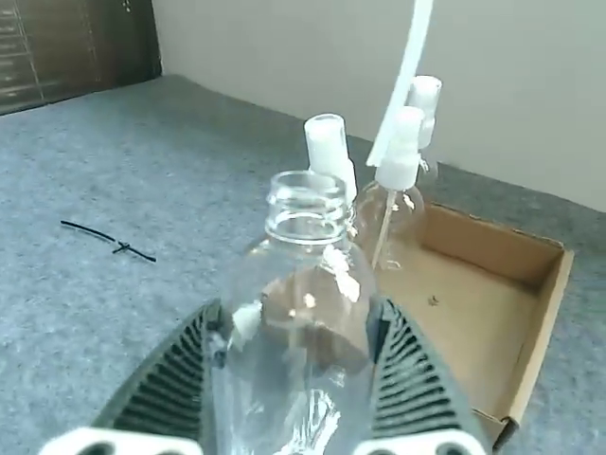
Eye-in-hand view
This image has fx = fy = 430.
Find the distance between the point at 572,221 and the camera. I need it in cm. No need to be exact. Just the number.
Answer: 40
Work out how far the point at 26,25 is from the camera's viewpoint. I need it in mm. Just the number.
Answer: 585
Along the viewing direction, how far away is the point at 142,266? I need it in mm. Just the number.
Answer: 333
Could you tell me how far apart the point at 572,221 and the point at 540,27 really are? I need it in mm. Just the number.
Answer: 178
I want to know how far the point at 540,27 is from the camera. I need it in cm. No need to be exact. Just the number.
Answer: 38
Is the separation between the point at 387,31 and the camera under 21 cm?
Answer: no
